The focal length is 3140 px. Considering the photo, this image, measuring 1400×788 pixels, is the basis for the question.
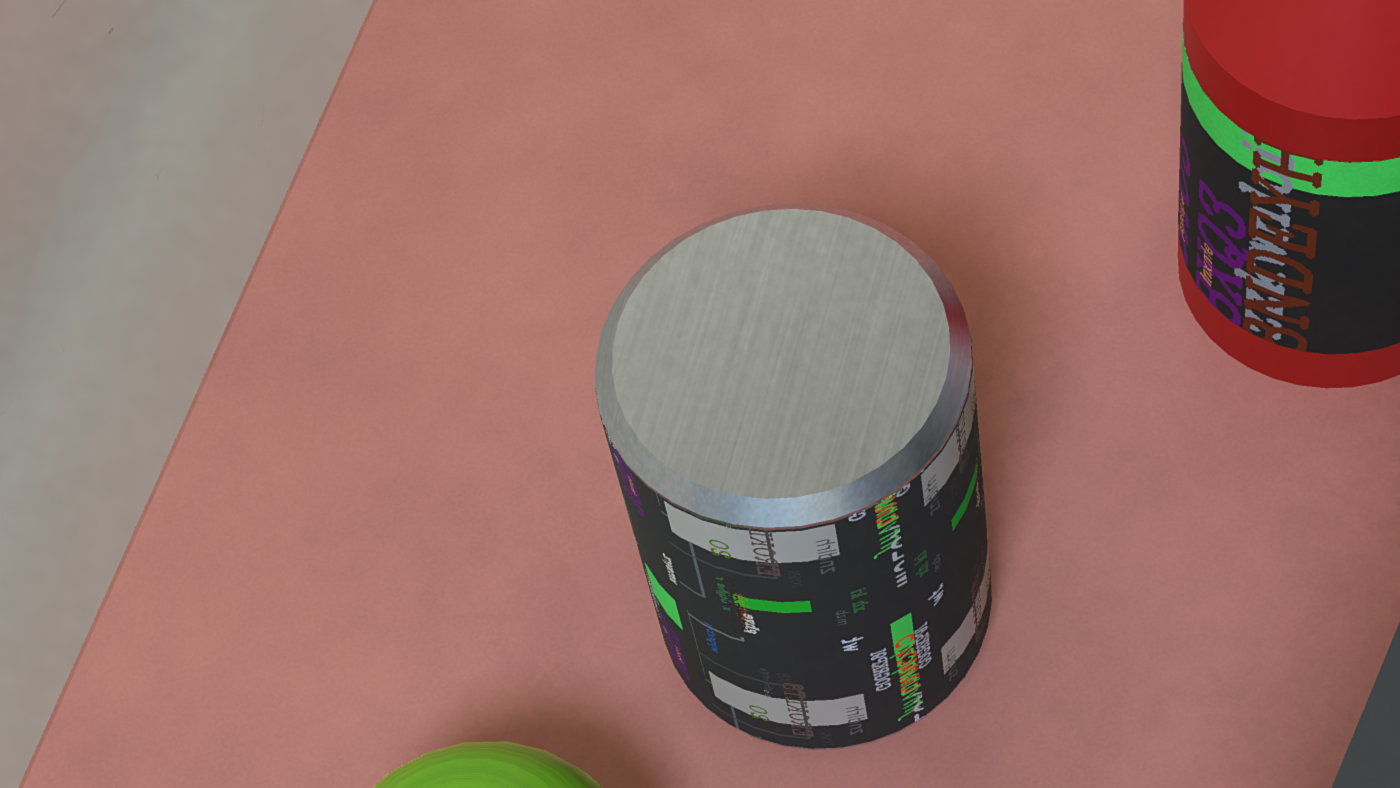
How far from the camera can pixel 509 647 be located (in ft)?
2.321

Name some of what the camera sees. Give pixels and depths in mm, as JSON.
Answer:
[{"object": "can", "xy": [802, 471], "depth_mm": 595}]

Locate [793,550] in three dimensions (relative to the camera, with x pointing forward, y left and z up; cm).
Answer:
(60.2, -1.8, -3.0)

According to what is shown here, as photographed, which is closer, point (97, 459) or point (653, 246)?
point (653, 246)

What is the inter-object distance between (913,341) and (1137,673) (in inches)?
4.70

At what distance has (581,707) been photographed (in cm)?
69.8

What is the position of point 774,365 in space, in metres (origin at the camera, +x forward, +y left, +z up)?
(0.608, -0.014, 0.006)

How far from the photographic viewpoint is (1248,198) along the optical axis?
0.666 metres

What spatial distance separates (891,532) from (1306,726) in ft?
0.406

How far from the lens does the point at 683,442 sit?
602mm

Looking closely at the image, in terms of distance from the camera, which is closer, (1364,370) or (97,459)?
(1364,370)

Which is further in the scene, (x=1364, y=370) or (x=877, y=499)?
(x=1364, y=370)

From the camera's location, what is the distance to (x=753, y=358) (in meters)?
0.609

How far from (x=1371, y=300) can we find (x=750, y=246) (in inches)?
5.92

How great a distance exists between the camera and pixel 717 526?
599mm

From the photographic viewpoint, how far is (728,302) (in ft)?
2.023

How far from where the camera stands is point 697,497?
23.51 inches

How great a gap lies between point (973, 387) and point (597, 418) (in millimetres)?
145
